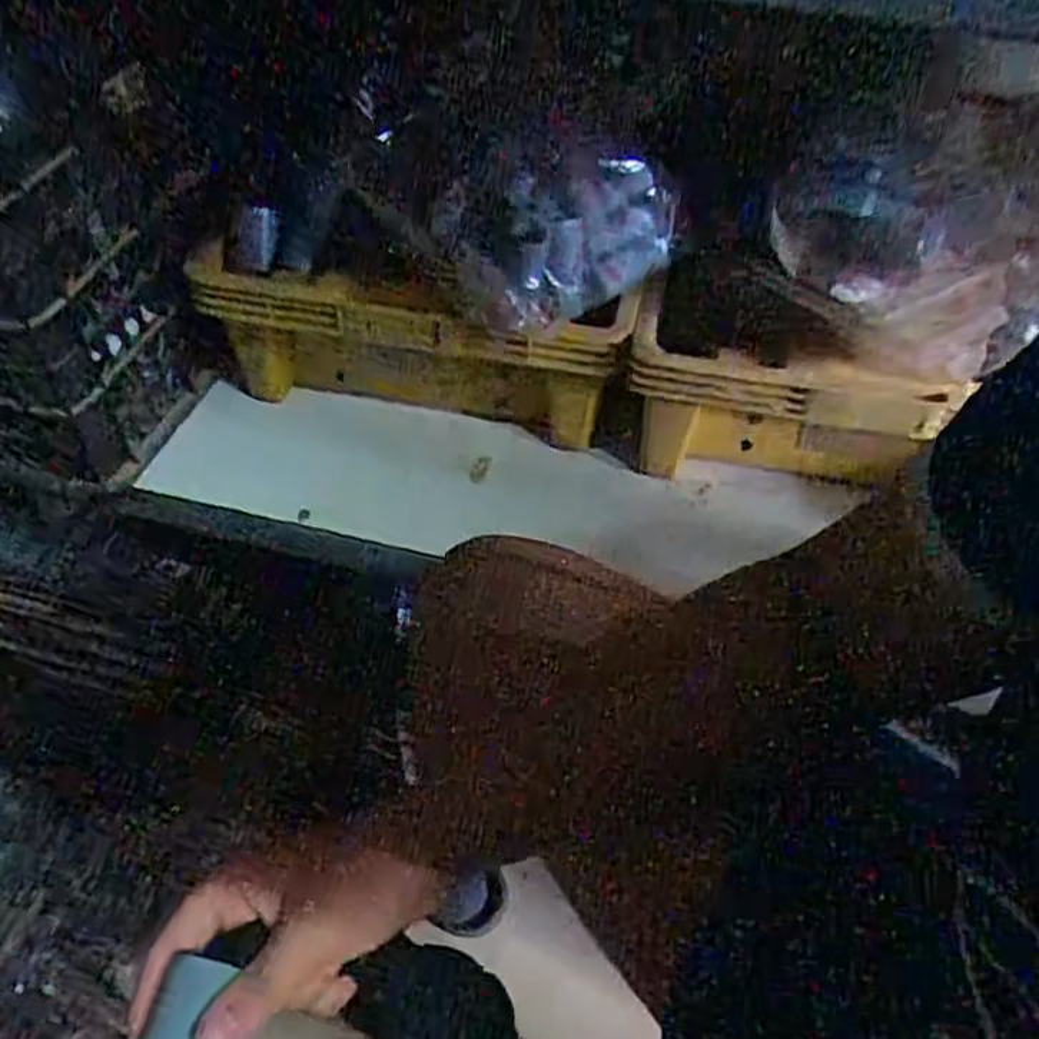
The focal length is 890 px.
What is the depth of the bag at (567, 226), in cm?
60.2
